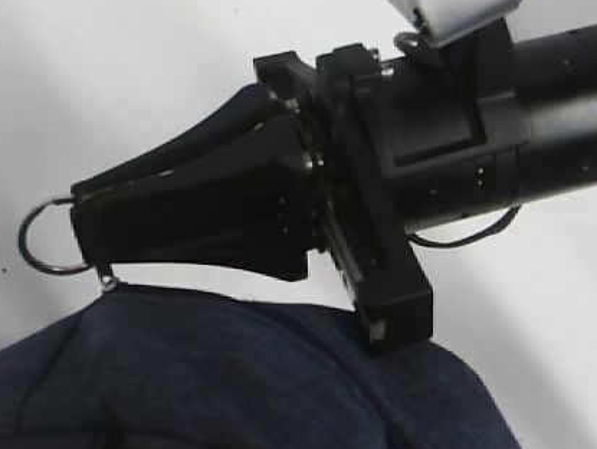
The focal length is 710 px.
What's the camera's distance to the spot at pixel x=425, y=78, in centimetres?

about 19 centimetres

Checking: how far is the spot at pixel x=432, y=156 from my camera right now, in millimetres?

about 186 millimetres

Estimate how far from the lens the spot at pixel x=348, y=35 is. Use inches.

about 22 inches

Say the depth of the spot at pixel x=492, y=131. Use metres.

about 0.19 metres

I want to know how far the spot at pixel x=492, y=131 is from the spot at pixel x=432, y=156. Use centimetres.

about 2 centimetres

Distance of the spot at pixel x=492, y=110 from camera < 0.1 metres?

no

